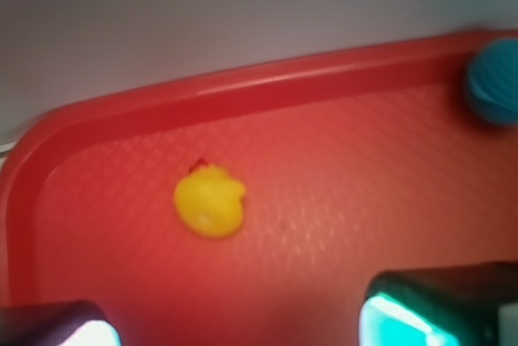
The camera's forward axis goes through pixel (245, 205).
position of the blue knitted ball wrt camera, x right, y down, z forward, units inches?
[4.6, -2.2, 5.3]
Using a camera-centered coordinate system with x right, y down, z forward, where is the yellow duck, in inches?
[-0.7, -0.1, 5.7]
